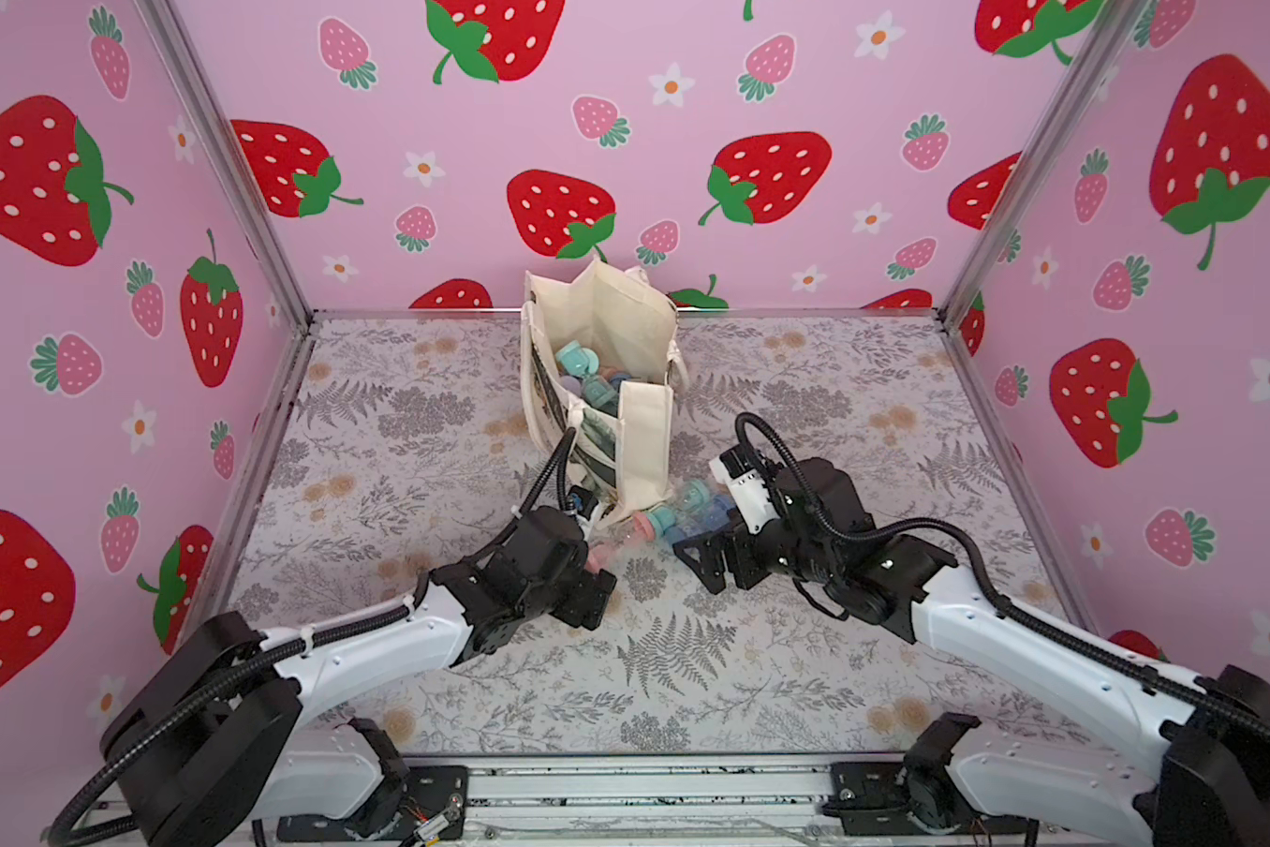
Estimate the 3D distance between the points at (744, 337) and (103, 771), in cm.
102.8
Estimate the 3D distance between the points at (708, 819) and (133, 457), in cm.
78.6
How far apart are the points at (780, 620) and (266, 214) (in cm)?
98.3
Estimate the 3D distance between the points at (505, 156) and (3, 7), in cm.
57.8
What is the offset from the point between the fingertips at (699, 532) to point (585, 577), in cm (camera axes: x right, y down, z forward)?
-13.6, 3.7, -6.0
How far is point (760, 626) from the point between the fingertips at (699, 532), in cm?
17.4
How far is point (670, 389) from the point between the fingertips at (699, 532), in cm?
17.7
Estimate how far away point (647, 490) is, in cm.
98.7
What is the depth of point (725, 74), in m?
0.942
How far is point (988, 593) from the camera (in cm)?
53.7
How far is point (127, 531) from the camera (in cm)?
81.3
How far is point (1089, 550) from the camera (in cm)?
93.5
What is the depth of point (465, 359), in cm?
117.8
